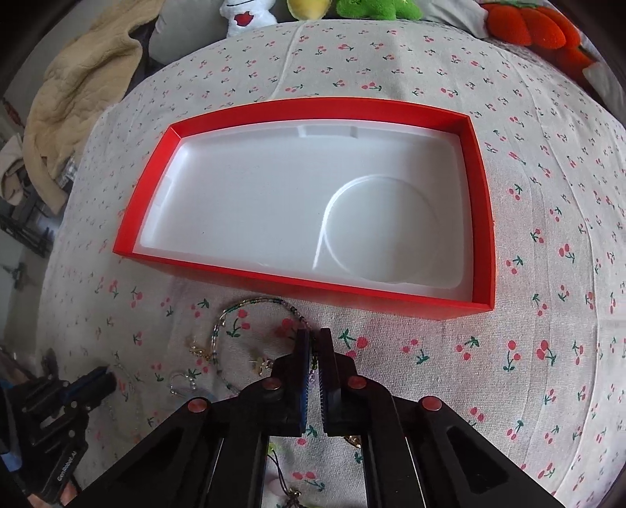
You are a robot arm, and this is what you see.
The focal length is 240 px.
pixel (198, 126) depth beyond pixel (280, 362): 1.0 inches.
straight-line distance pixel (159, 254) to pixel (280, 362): 3.4 inches.
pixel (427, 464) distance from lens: 1.8 inches.
